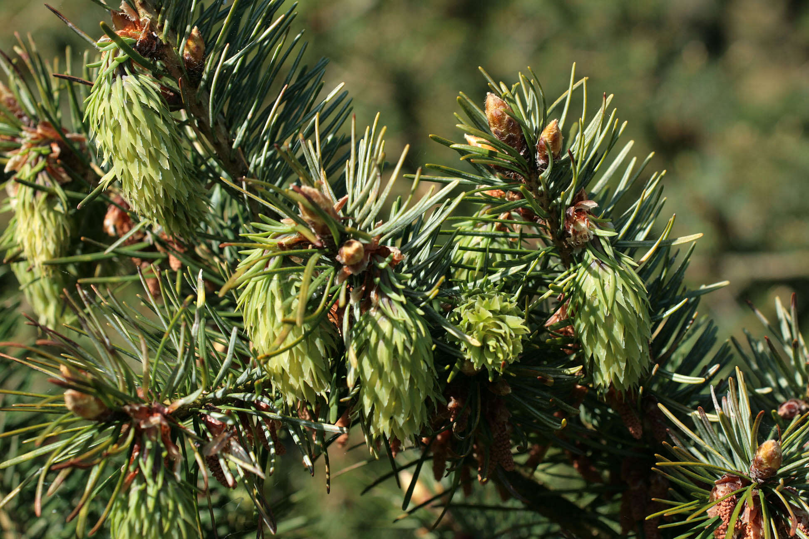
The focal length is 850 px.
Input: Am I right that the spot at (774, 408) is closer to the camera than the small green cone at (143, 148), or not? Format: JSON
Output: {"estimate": false}
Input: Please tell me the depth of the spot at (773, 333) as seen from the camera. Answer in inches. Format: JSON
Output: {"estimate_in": 8.2}
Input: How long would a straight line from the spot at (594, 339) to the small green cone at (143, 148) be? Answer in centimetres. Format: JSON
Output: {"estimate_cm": 8.8}
